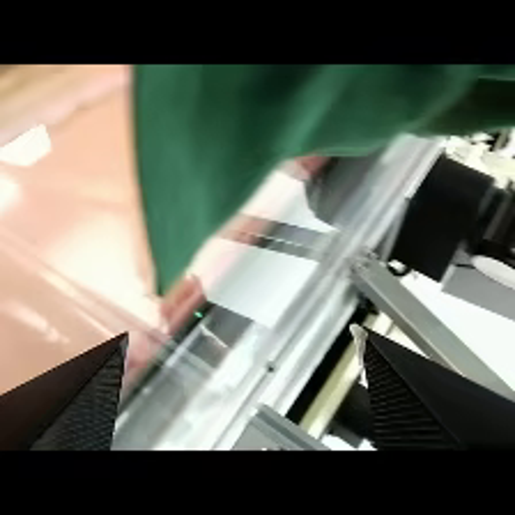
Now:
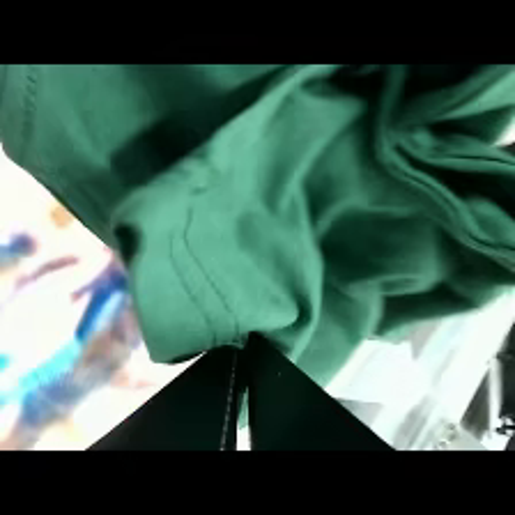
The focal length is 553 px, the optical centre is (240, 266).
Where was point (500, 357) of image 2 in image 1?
[409, 202]
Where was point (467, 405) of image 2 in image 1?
[375, 240]
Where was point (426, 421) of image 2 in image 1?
[346, 246]
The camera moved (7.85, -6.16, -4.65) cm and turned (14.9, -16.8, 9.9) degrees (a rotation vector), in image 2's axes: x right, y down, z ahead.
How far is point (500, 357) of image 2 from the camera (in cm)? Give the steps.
Same point in image 1: (409, 202)
Lens distortion: small
With the camera's turn undone = (409, 202) rotated by (-14.9, 16.8, -9.9) degrees = (606, 300)
Disparity in x = 606 − 500 = 106 px
Pixels from centre = 606 − 240 = 366 px
Depth = (focal length × move right − pixels from centre × move ahead) / disparity = (553 × 7.85 − 366 × (-4.65)) / 106 = (4341.05 − (-1701.9)) / 106 = 6042.95 / 106 = 57.0 cm
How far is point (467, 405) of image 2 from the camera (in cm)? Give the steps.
Same point in image 1: (375, 240)
Lens distortion: small
With the camera's turn undone = (375, 240) rotated by (-14.9, 16.8, -9.9) degrees = (576, 350)
Disparity in x = 576 − 467 = 109 px
Pixels from centre = 576 − 240 = 336 px
Depth = (focal length × move right − pixels from centre × move ahead) / disparity = (553 × 7.85 − 336 × (-4.65)) / 109 = (4341.05 − (-1562.4)) / 109 = 5903.45 / 109 = 54.2 cm
